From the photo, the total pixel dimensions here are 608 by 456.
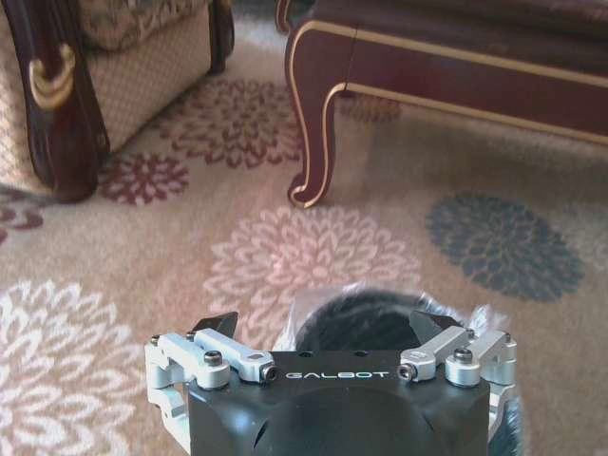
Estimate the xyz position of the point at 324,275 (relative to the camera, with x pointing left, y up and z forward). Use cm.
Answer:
(-3.9, -8.5, 76.3)

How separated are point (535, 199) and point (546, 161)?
272 millimetres

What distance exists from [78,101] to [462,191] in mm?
946

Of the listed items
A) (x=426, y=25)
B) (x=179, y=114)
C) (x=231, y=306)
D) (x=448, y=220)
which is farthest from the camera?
(x=179, y=114)

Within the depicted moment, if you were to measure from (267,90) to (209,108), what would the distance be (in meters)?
0.254

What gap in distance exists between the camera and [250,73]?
4.771 ft

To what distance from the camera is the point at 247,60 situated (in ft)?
5.076

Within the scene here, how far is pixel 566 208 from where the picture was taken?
1.041m

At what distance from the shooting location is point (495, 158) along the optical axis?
1202 millimetres

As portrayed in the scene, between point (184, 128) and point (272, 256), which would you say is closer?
point (272, 256)

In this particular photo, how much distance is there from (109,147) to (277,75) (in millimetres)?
807

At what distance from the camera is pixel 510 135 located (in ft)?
4.390

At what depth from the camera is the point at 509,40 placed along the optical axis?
1.903ft

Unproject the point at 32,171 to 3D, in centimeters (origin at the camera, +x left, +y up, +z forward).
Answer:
(51.6, 11.9, 70.3)

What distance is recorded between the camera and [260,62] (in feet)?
5.104

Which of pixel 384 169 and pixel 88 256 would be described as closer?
pixel 88 256

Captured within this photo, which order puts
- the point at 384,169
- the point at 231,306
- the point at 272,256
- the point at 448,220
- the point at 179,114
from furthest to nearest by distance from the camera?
the point at 179,114 > the point at 384,169 > the point at 448,220 > the point at 272,256 > the point at 231,306

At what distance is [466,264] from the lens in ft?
2.745

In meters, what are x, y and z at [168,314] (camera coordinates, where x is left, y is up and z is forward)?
(0.241, -0.143, 0.659)

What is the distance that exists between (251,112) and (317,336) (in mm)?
1009

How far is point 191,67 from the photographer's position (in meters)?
1.177

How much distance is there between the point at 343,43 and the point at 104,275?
0.606 m

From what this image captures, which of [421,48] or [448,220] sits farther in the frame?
[448,220]
